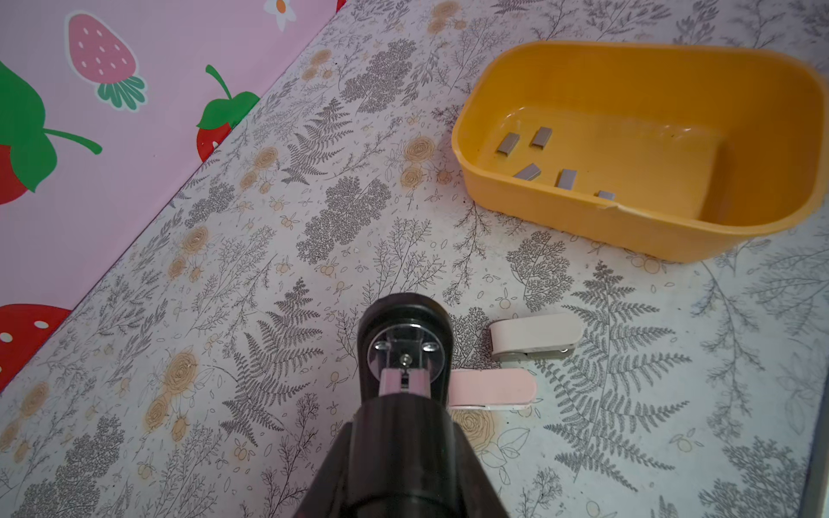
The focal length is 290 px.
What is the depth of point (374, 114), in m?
0.414
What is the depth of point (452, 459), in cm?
7.1
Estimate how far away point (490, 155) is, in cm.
32.4
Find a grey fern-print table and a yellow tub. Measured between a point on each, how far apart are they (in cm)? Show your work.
Grey fern-print table: pixel (313, 251), depth: about 34.3 cm
Yellow tub: pixel (672, 244), depth: about 21.2 cm
Difference in the image plane: about 30.4 cm
Depth difference = 34.3 - 21.2 = 13.1 cm
Total distance = sqrt(difference in the image plane^2 + depth difference^2) = sqrt(30.4^2 + 13.1^2) = 33.1 cm
